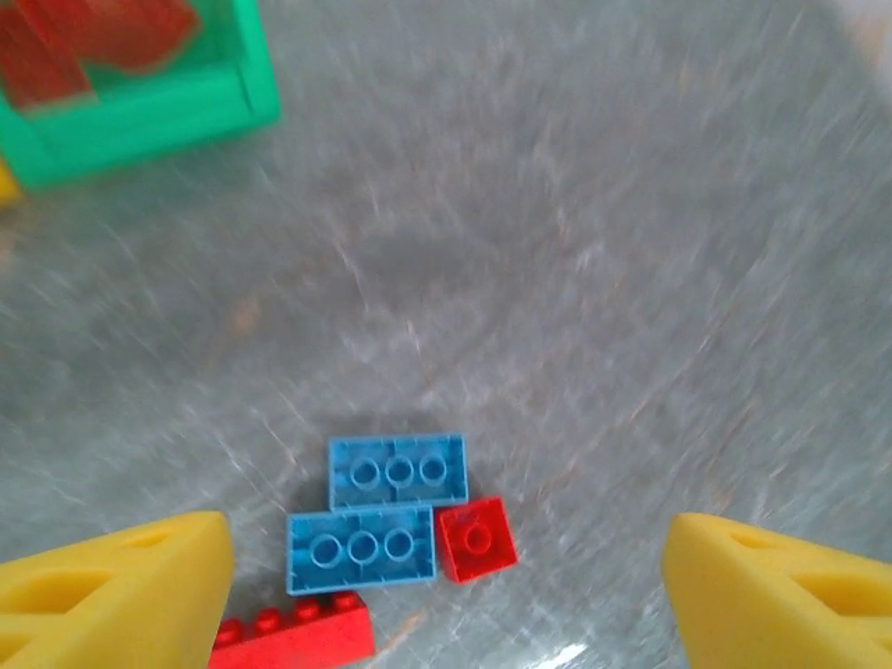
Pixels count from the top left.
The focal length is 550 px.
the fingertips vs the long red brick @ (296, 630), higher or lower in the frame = higher
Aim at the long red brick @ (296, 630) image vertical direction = down
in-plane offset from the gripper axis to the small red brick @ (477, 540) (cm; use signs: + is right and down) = (+1.5, +12.5)
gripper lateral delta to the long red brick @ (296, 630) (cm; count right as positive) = -5.9
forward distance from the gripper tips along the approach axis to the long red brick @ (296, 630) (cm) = 7.3
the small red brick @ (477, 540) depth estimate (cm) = 25.5
